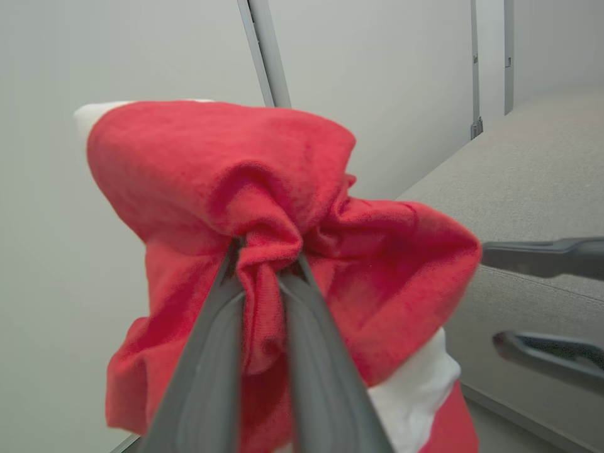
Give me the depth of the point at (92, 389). 53.8 cm, roughly.
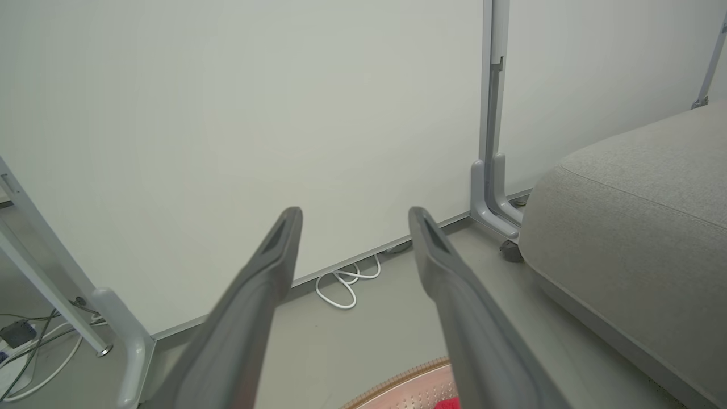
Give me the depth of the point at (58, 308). 62.9 cm, roughly.
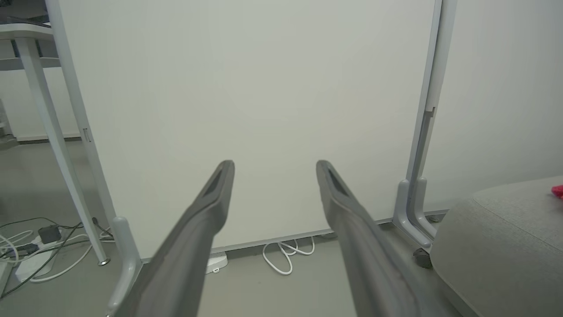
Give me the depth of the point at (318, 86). 60.9 cm, roughly.
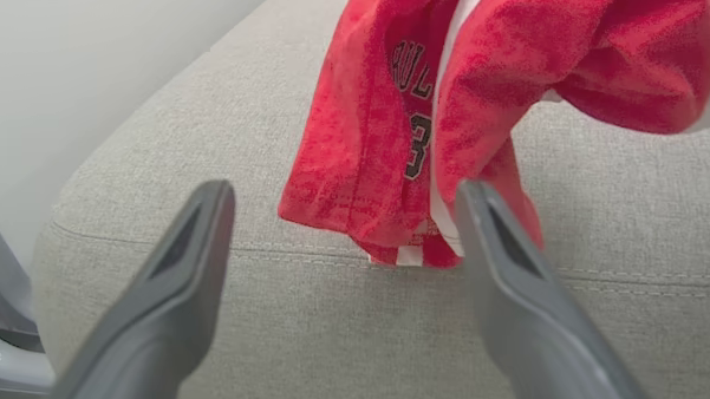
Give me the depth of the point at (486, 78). 13.4 cm, roughly.
